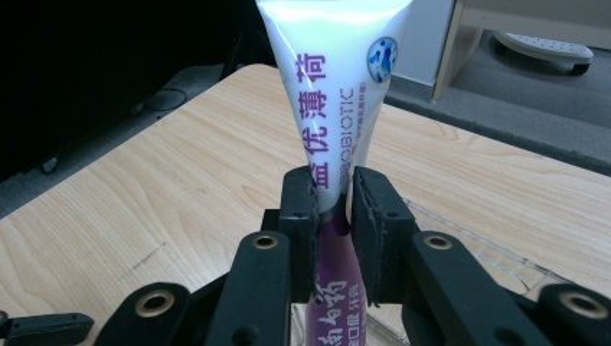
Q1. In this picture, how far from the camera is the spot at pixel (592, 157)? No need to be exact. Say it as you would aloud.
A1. One hundred five centimetres.

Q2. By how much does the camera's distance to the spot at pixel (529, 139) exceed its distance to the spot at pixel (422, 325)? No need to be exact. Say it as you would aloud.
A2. One hundred seven centimetres.

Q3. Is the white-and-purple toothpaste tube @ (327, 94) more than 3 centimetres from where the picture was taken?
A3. Yep.

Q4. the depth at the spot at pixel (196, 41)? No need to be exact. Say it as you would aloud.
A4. One hundred forty-four centimetres.

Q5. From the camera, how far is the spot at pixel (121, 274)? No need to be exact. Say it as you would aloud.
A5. Twenty-four centimetres.

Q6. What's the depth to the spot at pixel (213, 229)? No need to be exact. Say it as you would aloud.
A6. Twenty-six centimetres.

